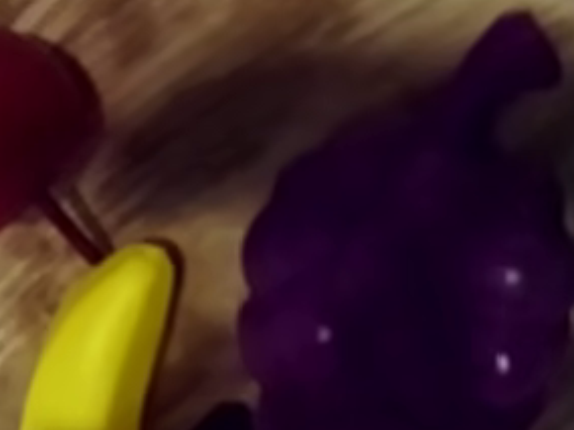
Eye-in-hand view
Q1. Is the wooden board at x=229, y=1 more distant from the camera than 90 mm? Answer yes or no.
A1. Yes

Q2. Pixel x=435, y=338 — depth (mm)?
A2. Approx. 131 mm

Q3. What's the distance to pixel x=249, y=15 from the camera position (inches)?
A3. Approx. 7.1 in

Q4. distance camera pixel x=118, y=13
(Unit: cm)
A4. Approx. 18.7 cm

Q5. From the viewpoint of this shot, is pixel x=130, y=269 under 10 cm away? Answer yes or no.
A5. No

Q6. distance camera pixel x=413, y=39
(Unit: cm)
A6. Approx. 17.2 cm

